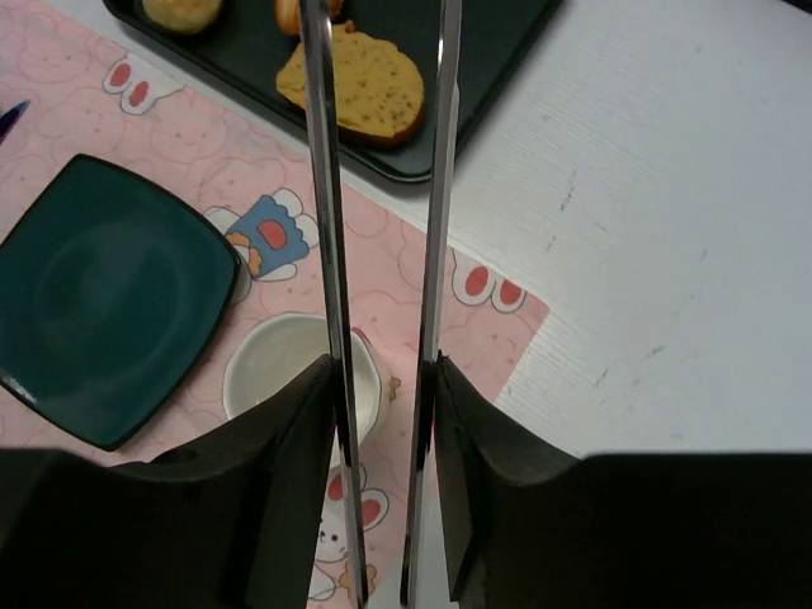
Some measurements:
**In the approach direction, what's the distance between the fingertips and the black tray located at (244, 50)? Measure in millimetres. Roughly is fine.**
Approx. 346 millimeters

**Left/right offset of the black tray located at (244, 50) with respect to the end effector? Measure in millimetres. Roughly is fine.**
Left: 131 millimeters

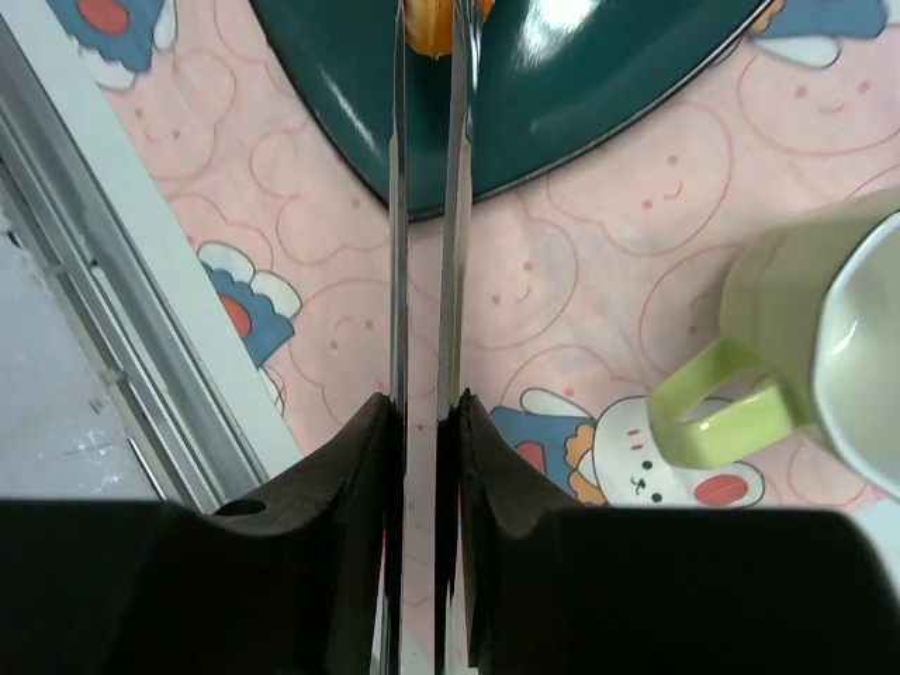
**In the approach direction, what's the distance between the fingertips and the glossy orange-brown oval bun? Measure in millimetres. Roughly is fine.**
Approx. 122 millimeters

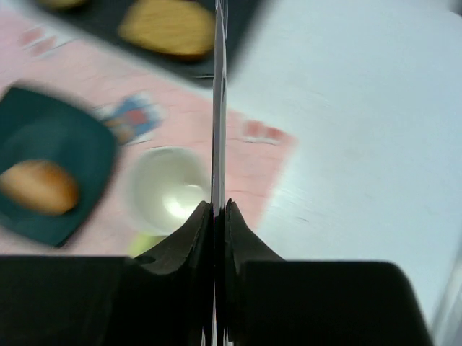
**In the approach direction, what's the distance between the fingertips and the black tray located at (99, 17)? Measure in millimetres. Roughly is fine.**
Approx. 350 millimeters

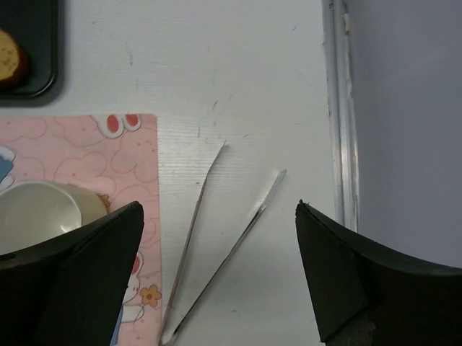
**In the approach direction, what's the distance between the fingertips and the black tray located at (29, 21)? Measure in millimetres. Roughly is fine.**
Approx. 300 millimeters

